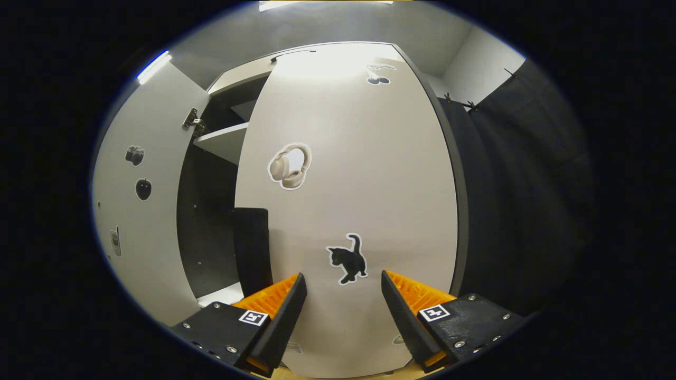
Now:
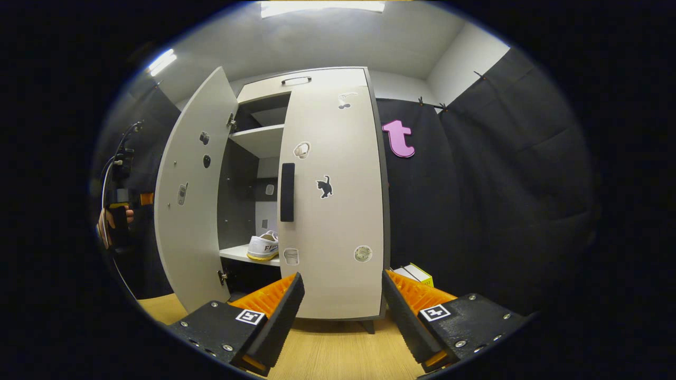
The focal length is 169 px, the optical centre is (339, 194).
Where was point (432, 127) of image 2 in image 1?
[464, 127]
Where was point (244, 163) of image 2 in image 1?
[220, 179]
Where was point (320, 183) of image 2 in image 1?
[335, 242]
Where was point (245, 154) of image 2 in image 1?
[219, 165]
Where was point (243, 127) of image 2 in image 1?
[217, 127]
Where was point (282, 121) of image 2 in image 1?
hidden
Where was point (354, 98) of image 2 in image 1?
[391, 72]
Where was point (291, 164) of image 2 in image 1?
[263, 204]
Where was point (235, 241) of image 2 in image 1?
[218, 285]
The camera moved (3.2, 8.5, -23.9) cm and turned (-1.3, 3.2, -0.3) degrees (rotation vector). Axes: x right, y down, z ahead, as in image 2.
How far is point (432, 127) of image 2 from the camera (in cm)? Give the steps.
Same point in image 1: (464, 127)
Lens distortion: too large to triangulate
Estimated depth ≈ 96.6 cm
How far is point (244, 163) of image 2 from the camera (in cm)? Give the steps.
Same point in image 1: (220, 179)
Lens distortion: too large to triangulate
Estimated depth ≈ 62.2 cm
